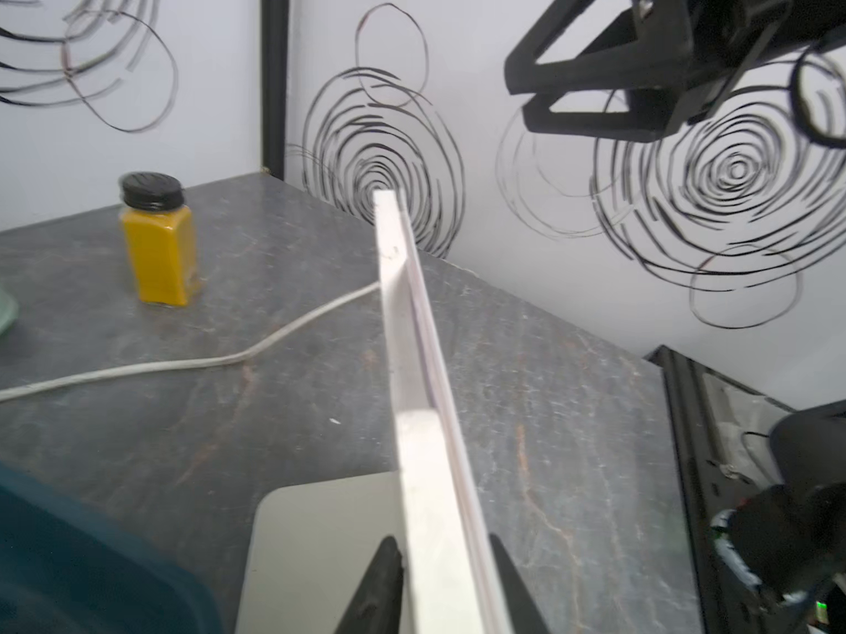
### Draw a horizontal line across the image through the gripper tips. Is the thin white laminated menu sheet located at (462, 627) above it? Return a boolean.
False.

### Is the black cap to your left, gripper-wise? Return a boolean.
True

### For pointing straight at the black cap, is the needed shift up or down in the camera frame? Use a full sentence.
In the wrist camera frame, the gripper points at the black cap by going up.

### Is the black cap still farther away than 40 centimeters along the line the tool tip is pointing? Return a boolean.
False

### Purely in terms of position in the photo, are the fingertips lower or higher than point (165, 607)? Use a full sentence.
In the photo, the fingertips appear higher than point (165, 607).

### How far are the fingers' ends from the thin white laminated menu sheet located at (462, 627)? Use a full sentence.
The straight-line distance between the gripper tips and the thin white laminated menu sheet located at (462, 627) is 3.6 centimeters.

